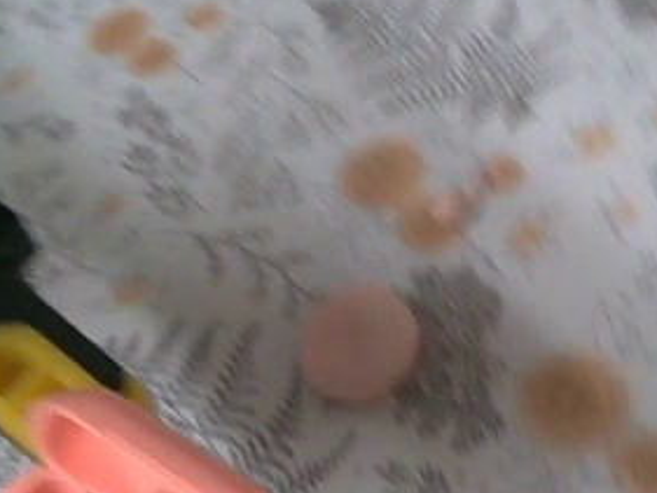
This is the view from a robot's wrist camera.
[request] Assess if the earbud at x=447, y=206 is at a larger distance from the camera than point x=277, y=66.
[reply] no
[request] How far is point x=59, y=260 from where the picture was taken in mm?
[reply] 462 mm
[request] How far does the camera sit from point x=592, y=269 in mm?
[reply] 366 mm
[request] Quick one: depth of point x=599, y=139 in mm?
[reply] 404 mm
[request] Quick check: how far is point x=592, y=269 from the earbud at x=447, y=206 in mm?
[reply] 72 mm
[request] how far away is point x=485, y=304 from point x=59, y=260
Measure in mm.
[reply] 218 mm
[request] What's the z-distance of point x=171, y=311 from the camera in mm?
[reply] 421 mm
